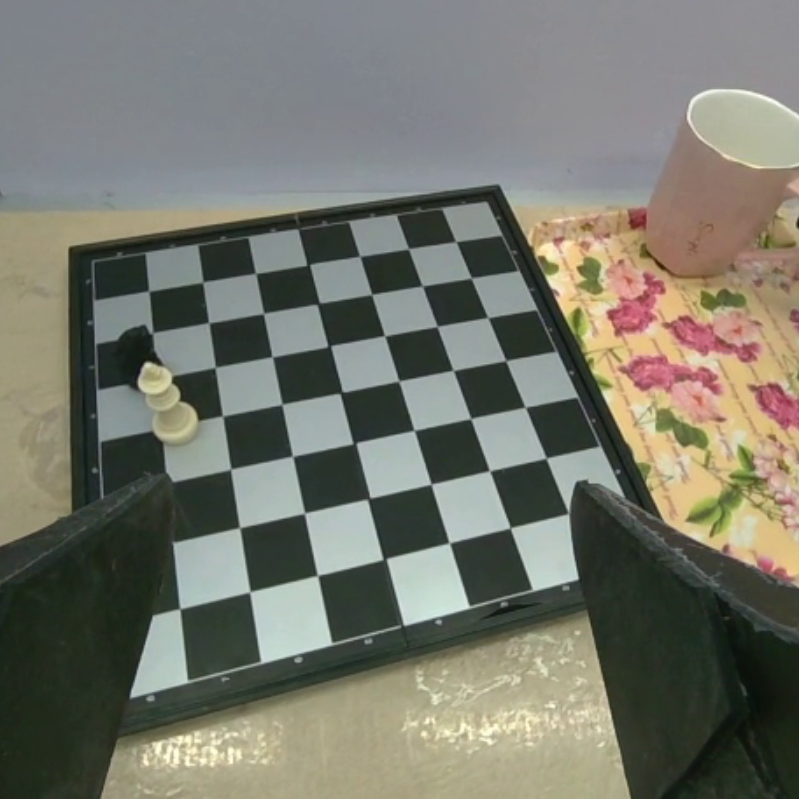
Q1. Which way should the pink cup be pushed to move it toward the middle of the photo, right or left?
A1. left

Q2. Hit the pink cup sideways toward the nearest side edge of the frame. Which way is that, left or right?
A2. right

